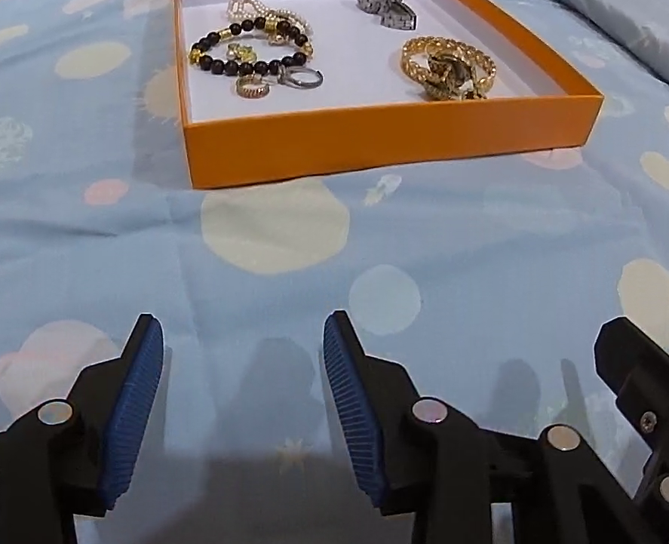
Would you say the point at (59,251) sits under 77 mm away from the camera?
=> no
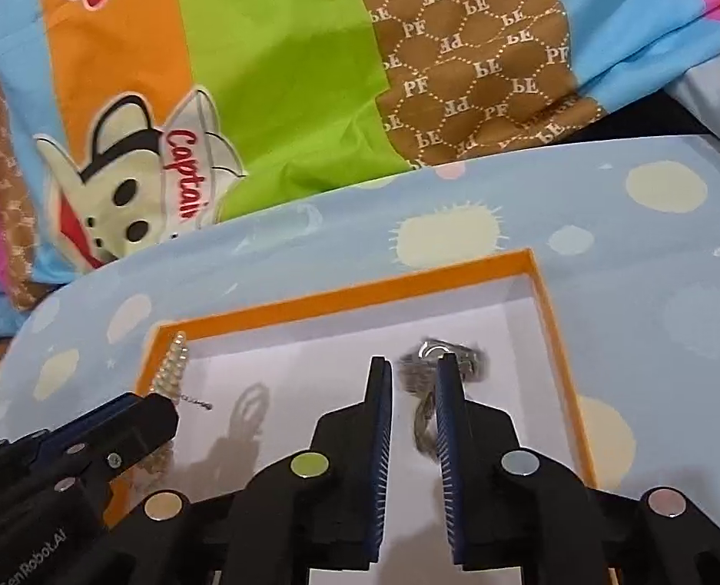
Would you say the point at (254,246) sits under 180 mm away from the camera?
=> no
